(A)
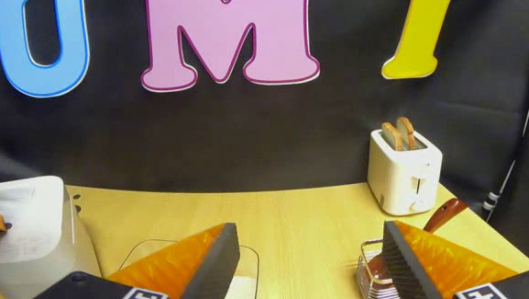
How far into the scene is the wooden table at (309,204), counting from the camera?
70.9 centimeters

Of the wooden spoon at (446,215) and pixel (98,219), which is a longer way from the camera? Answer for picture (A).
pixel (98,219)

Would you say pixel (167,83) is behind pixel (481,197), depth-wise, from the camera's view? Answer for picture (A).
no

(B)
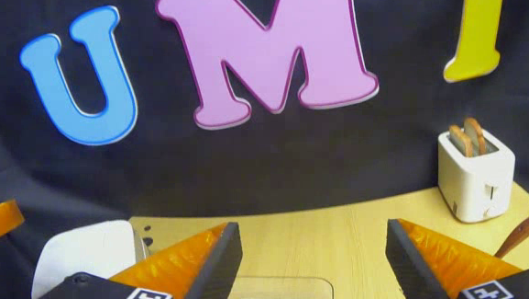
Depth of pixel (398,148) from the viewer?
61.3 centimeters

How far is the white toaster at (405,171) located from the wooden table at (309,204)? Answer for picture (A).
25.5 centimeters

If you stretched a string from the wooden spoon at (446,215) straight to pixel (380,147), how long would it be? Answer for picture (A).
32.0 centimeters

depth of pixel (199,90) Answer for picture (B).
52.8 centimeters

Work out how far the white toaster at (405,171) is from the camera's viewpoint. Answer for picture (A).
55.2 centimeters

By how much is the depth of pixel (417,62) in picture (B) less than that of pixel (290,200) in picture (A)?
24.8 centimeters

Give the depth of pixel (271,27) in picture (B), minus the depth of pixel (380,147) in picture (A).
-18.1 centimeters

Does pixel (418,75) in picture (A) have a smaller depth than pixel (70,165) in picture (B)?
yes

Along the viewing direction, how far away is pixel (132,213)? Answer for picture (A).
68.3 centimeters

